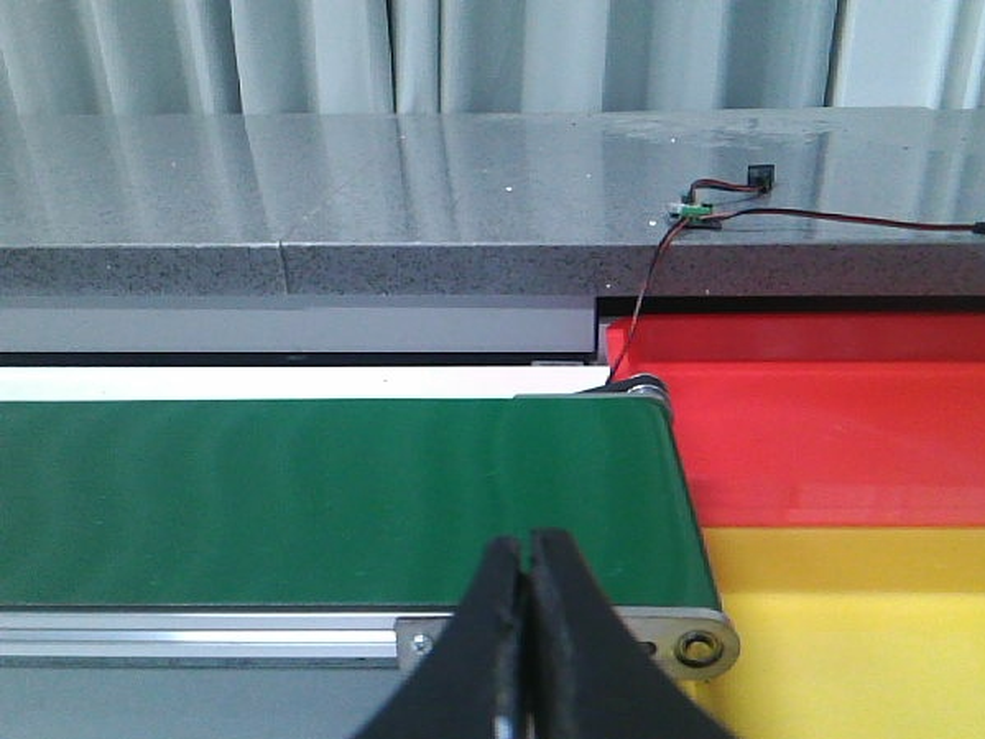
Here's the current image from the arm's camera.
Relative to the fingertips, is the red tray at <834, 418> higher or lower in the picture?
higher
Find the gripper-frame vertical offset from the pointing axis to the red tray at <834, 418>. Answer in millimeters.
136mm down
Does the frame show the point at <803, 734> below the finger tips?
yes
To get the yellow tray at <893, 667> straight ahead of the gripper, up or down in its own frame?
down
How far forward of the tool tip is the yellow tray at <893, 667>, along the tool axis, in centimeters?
17.3cm
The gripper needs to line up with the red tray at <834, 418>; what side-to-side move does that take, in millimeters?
193mm right
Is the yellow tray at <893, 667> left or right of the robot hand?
right
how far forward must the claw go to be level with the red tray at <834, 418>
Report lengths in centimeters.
37.8cm
